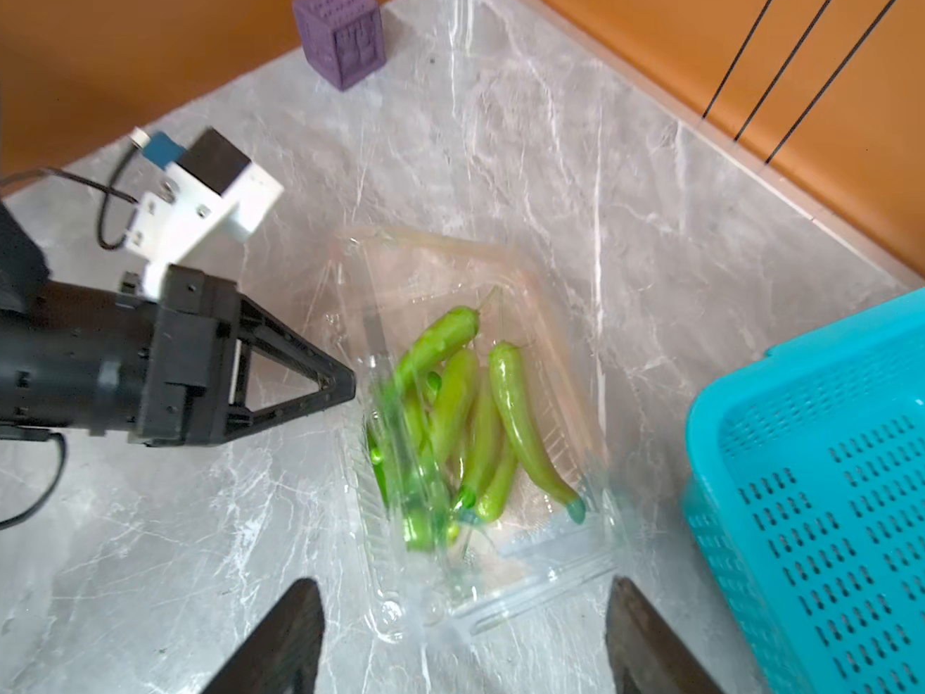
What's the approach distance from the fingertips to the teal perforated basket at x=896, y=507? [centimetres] 16.1 cm in the pointing direction.
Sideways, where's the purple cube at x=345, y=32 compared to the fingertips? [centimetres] Maybe 10.6 cm to the left.
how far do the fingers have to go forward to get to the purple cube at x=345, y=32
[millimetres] About 414 mm.
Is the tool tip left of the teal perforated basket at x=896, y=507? yes
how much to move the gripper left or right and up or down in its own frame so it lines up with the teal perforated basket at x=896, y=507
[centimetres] The gripper should go 27.2 cm to the right and 13.5 cm down.
